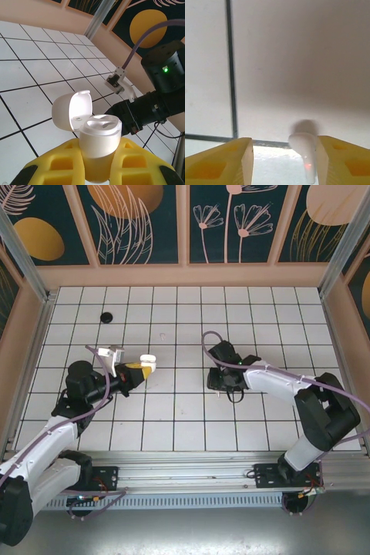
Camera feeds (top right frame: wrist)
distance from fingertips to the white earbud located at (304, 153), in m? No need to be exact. About 0.04 m straight-line.
